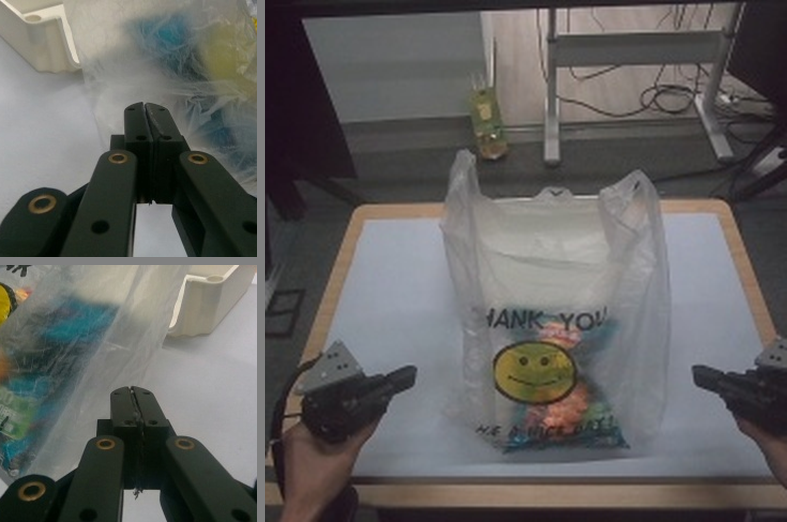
### What depth does the camera see the cream bin at (210,297) at? Roughly is fine.
0.25 m, roughly.

### What depth does the camera see the spot at (168,459) at? Roughly is fine.
0.07 m, roughly.

### What depth does the camera see the spot at (172,355) at? Roughly is fine.
0.30 m, roughly.

### What depth does the camera see the spot at (21,460) at? Roughly is fine.
0.18 m, roughly.

### What depth does the camera see the spot at (81,340) at? Roughly is fine.
0.16 m, roughly.

### What depth does the camera see the spot at (248,314) at? Roughly is fine.
0.33 m, roughly.

